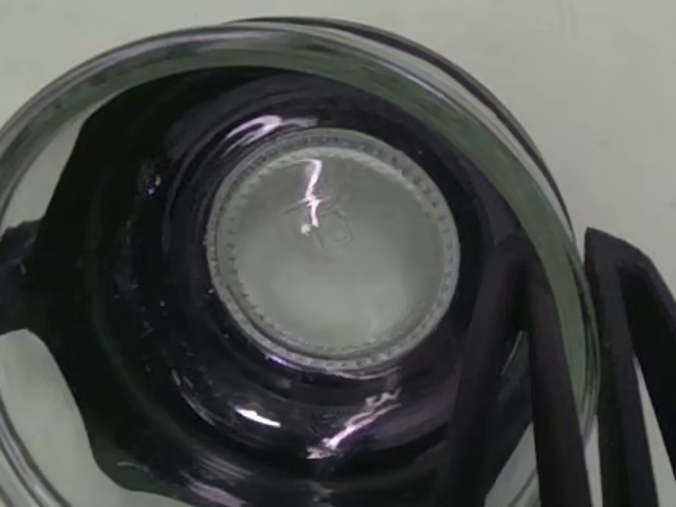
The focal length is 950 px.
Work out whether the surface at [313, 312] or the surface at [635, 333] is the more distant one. Of the surface at [313, 312] and the surface at [635, 333], the one sitting further away is the surface at [313, 312].
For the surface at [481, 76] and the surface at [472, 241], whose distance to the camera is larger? Between the surface at [481, 76] and the surface at [472, 241], the one lying at greater depth is the surface at [481, 76].
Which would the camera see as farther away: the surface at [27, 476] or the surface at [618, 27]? Of the two, the surface at [27, 476] and the surface at [618, 27], the farther is the surface at [618, 27].
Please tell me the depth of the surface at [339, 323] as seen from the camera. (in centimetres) The depth of the surface at [339, 323] is 13.3 centimetres.
